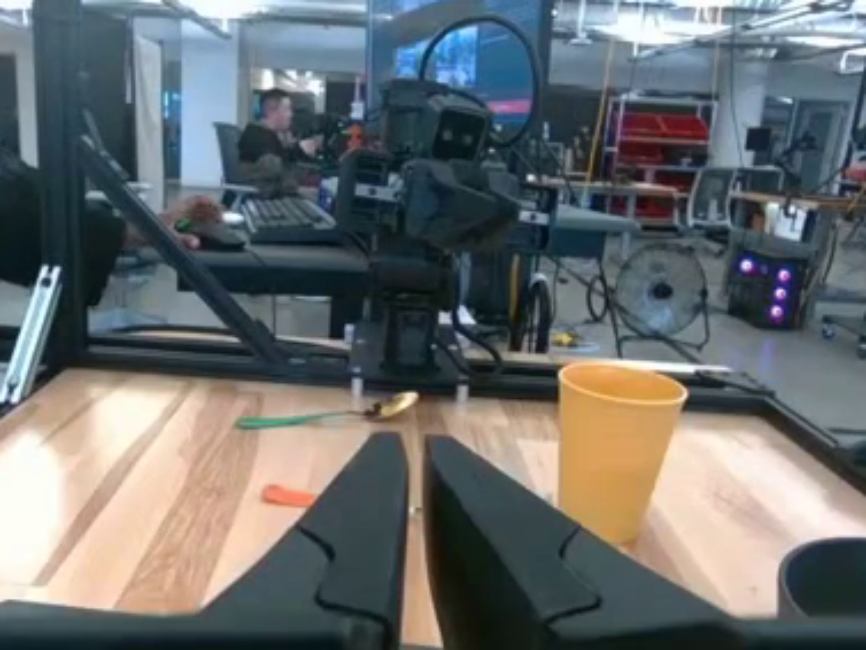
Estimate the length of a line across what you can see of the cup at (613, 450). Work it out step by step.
True span: about 6.6 cm
Edges: (561, 433), (661, 467)
Span in the image = sqrt((661 - 561)^2 + (467 - 433)^2) = 106 px
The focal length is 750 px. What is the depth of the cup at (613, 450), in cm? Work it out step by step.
Depth = focal length * true span / span in the image = 750 * 6.6 / 106 = 46.7 cm
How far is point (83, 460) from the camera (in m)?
0.575
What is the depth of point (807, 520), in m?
0.551
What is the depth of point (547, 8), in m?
0.935
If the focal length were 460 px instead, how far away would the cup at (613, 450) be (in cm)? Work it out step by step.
Depth = focal length * true span / span in the image = 460 * 6.6 / 106 = 28.6 cm
